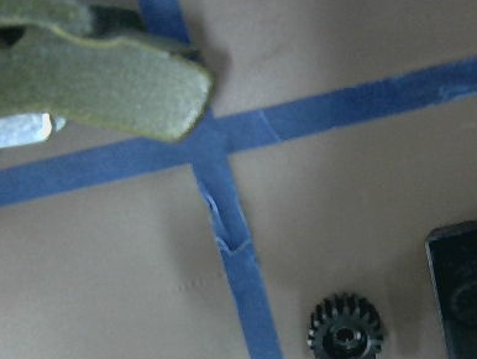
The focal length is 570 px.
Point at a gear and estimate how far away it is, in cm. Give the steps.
Pixel: (346, 332)
Edges: (309, 333), (382, 333)
Size in pixels = 382 − 309 = 73 px
Physical size ≈ 2.1 cm
Depth = focal length × physical size ÷ size in pixels = 570 × 2.1 ÷ 73 = 16.4 cm
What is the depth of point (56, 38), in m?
0.125
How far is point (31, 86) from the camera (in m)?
0.132
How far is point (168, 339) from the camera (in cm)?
17.5
